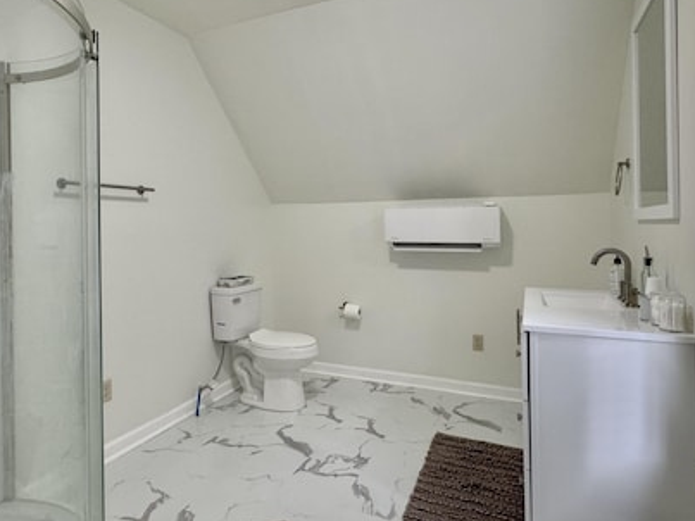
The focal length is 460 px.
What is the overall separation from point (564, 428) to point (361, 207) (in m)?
2.13

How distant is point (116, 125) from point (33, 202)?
83 cm

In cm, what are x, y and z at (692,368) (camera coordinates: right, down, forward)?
(98, 30, 141)

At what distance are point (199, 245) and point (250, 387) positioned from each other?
0.99m

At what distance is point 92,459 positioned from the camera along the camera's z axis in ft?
4.94

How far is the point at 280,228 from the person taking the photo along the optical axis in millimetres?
3653

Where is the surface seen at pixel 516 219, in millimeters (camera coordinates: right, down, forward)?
(1074, -276, 3023)

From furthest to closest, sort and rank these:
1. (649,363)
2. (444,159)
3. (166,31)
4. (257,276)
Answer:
1. (257,276)
2. (444,159)
3. (166,31)
4. (649,363)

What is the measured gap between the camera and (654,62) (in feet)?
5.66

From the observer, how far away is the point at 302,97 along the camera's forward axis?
2786 mm

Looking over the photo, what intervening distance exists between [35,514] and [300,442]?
120 centimetres

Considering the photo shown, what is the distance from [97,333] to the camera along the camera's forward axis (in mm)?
1587

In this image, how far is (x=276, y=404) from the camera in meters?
2.84

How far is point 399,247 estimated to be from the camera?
3186 mm

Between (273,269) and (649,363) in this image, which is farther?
(273,269)

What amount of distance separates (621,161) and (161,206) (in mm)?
2453

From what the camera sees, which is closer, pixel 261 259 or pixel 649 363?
pixel 649 363

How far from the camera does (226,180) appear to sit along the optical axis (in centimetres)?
309

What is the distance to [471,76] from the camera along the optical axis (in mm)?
2470

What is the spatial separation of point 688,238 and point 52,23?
213 cm

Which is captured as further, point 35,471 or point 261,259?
point 261,259

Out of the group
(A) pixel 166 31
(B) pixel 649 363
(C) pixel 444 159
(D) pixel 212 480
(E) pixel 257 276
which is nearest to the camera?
(B) pixel 649 363

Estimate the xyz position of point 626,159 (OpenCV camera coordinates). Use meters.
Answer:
(1.34, -0.50, 2.28)
